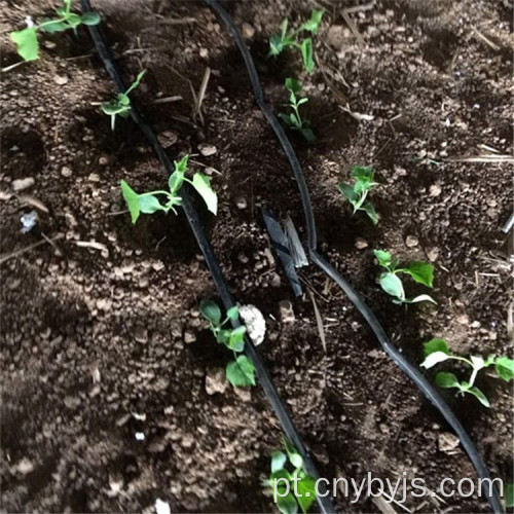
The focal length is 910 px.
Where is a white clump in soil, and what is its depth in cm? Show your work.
Position in the image: (254, 323)
Edge pixels: (247, 305), (260, 342)
Apparent span = √((260 - 247)² + (342 - 305)²) = 39 px
Real span ≈ 4.8 cm
Depth = focal length × real span / apparent span = 910 × 4.8 / 39 = 112.0 cm
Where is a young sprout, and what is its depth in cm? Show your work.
Position in the image: (170, 195)
Edge pixels: (126, 203), (210, 184)
Apparent span = √((210 - 126)² + (203 - 184)²) = 86 px
Real span ≈ 10.3 cm
Depth = focal length × real span / apparent span = 910 × 10.3 / 86 = 109.0 cm
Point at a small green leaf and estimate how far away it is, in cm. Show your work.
Position in the image: (131, 200)
Edge pixels: (123, 180), (137, 219)
Apparent span = √((137 - 123)² + (219 - 180)²) = 41 px
Real span ≈ 4.9 cm
Depth = focal length × real span / apparent span = 910 × 4.9 / 41 = 108.8 cm
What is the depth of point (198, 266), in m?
1.135
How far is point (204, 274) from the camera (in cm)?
113.5
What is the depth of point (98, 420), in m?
1.056
